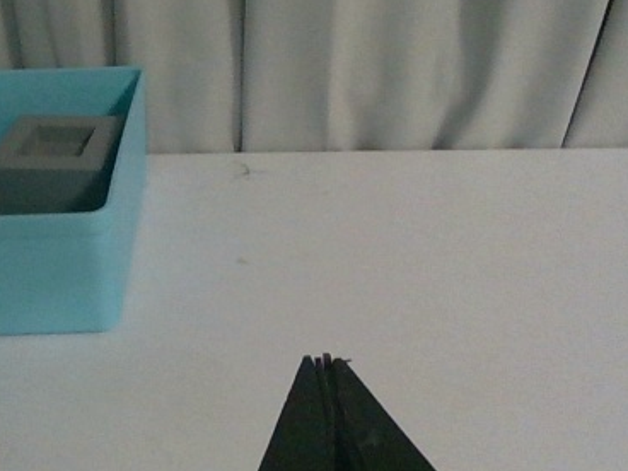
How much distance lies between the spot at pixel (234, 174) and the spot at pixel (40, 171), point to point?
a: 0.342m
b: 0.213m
b
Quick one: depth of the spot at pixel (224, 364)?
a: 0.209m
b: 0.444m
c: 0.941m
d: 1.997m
b
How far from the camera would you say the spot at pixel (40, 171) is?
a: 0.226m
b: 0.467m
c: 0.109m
b
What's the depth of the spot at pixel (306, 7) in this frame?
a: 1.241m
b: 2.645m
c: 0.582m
c
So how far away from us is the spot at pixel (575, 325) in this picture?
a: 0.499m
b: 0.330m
a
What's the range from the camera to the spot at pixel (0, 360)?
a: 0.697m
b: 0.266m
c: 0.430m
c
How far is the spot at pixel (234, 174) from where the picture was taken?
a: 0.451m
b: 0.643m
b
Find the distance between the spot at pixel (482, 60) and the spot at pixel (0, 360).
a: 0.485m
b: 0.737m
a
